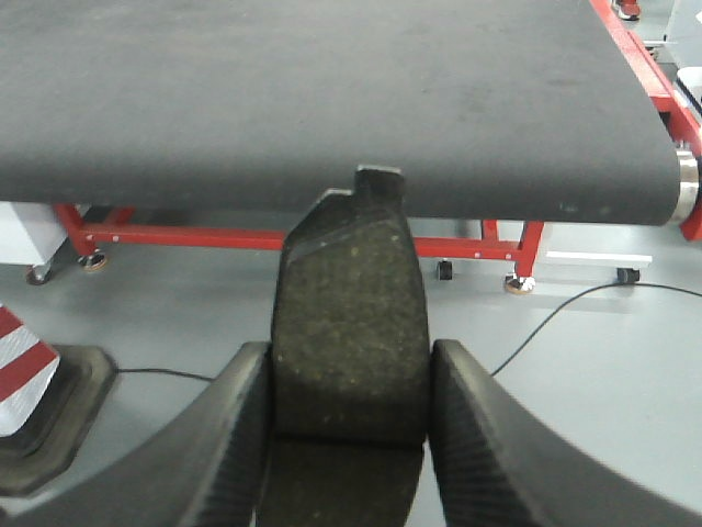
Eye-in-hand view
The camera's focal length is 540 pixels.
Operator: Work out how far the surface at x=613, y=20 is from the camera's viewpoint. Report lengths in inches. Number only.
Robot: 31.9
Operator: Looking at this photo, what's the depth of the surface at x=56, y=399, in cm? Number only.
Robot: 128.0
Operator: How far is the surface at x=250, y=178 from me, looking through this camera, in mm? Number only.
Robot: 605
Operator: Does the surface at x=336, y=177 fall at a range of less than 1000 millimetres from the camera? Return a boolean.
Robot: True
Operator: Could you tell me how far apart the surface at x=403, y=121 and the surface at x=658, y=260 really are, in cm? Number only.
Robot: 129.9
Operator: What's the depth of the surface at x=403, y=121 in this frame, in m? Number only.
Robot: 0.625
